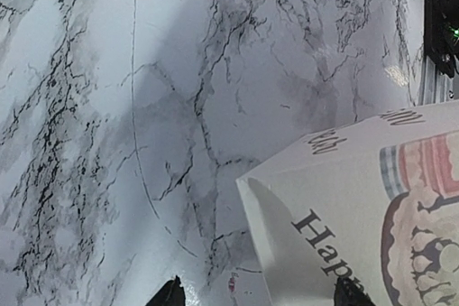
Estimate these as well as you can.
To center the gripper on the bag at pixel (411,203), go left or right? Relative to the gripper, the bag at pixel (411,203) is on the right.
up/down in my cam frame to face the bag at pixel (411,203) To face the bag at pixel (411,203) head-on, the arm should shift in its camera frame up.
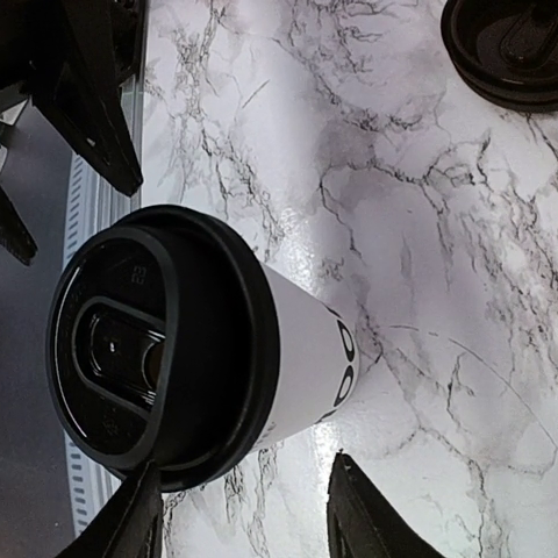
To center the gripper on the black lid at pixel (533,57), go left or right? Relative to the gripper, the black lid at pixel (533,57) is on the right.
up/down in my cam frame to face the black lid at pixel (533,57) To face the black lid at pixel (533,57) head-on, the arm should shift in its camera frame up.
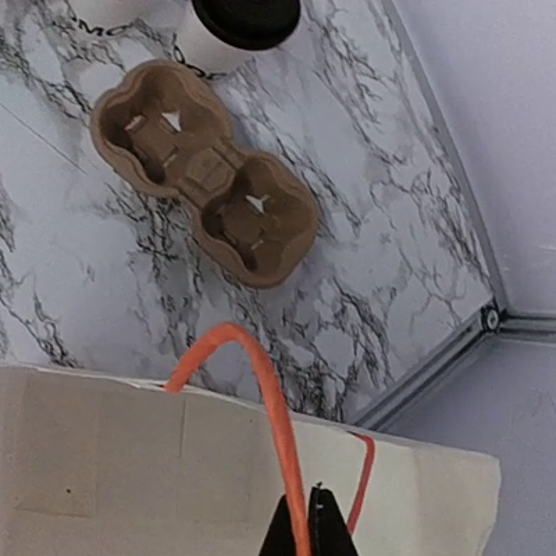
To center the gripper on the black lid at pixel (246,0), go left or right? Relative to the gripper, the black lid at pixel (246,0) is on the left.
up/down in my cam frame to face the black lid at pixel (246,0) To face the black lid at pixel (246,0) head-on, the arm should shift in its camera frame up.
